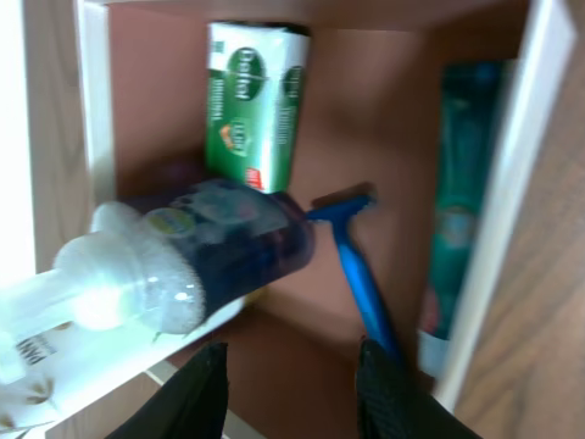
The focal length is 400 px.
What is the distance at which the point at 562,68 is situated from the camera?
0.507 ft

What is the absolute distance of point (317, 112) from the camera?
218mm

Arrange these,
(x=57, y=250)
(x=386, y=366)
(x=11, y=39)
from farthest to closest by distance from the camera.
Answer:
(x=57, y=250)
(x=11, y=39)
(x=386, y=366)

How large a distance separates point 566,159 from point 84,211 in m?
0.421

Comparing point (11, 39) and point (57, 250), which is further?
point (57, 250)

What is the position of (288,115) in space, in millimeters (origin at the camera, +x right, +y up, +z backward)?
(-2, 55, -211)

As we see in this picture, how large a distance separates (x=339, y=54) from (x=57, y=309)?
17.5cm

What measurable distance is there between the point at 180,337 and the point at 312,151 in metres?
0.126

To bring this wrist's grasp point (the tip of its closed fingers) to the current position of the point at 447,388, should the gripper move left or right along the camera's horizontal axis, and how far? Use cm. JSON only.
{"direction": "right", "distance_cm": 5.1}

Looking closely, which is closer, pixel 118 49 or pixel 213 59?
pixel 118 49

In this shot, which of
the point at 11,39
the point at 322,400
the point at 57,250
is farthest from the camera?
the point at 57,250

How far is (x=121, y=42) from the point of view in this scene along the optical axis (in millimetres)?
197

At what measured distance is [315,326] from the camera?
0.254 metres

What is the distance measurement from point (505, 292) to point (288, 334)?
0.133 meters

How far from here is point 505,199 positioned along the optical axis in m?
0.096

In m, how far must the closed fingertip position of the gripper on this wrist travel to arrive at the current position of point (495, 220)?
0.063

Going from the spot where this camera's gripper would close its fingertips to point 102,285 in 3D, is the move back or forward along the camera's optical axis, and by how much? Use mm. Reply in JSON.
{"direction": "forward", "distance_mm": 66}

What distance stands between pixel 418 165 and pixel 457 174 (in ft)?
0.078

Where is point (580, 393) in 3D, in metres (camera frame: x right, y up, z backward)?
(0.127, -0.077, -0.176)

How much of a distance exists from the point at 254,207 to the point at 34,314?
0.114 m

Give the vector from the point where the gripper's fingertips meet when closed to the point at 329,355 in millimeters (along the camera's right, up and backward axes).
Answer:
(27, -51, -154)

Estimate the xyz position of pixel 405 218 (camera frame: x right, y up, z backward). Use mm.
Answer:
(57, 0, -204)

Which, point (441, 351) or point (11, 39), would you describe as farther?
point (11, 39)

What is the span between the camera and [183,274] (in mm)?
173

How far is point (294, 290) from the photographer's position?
0.850 ft

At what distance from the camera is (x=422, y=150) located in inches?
7.50

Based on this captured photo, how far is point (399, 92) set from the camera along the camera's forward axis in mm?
190
